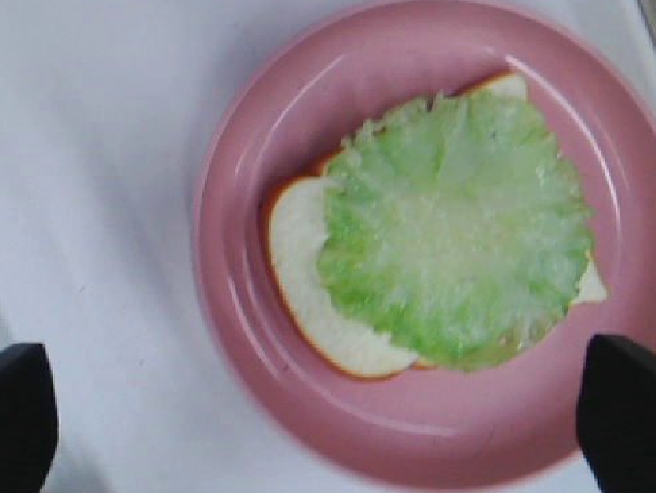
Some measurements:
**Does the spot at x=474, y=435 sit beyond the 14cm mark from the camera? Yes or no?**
Yes

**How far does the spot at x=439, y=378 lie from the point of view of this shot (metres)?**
0.299m

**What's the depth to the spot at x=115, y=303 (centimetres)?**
28.2cm

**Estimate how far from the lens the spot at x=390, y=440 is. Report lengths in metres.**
0.293m

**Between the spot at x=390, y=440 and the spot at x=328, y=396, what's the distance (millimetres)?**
33mm

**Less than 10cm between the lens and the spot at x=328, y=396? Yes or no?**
No

